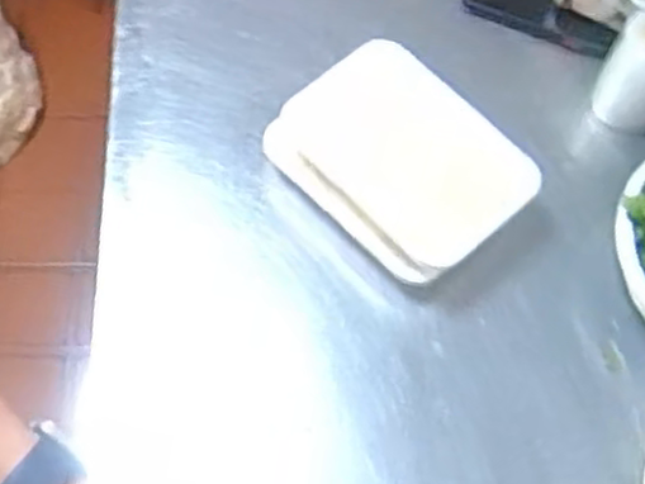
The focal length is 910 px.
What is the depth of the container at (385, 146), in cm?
65.7
